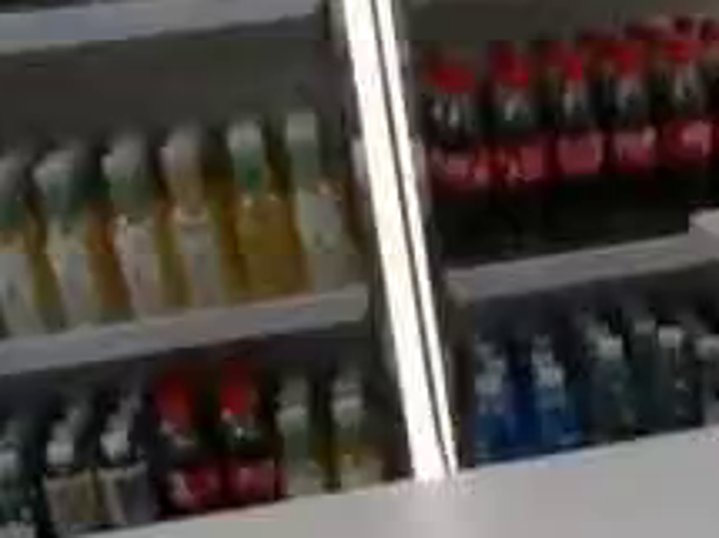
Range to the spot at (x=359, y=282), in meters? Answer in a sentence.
Along the camera's viewing axis, the spot at (x=359, y=282) is 1.389 m out.
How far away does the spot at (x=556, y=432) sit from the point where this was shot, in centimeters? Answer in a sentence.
Along the camera's viewing axis, the spot at (x=556, y=432) is 139.9 cm out.
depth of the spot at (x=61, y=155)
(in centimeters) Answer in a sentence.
Along the camera's viewing axis, the spot at (x=61, y=155) is 141.4 cm out.
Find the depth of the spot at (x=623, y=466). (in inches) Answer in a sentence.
The spot at (x=623, y=466) appears at a camera distance of 24.3 in.
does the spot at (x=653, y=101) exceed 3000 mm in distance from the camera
no
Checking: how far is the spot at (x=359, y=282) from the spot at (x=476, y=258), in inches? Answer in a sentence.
The vector from the spot at (x=359, y=282) to the spot at (x=476, y=258) has a length of 5.8 in.
